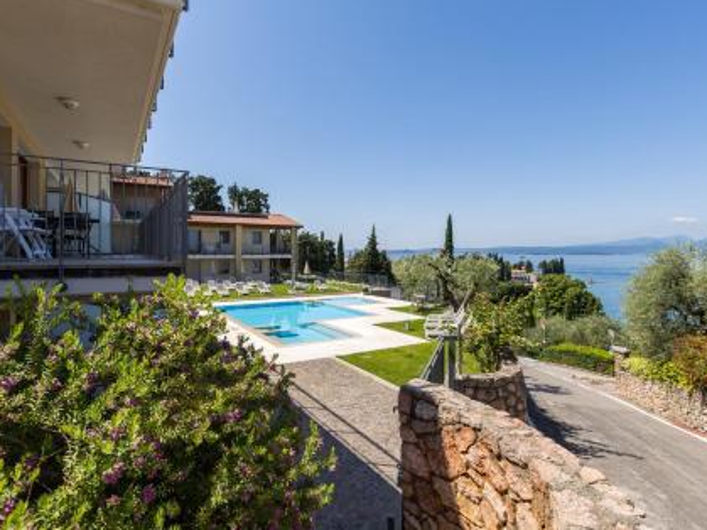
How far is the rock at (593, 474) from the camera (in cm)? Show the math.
Opposite edges: (579, 468), (605, 480)
Actual span ≈ 26.6 cm
Span in pixels = sqrt((605 - 579)^2 + (480 - 468)^2) = 29 px
Focal length ≈ 380 px
Distance from the camera = focal length * actual span / span in pixels = 380 * 26.6 / 29 = 348.6 cm
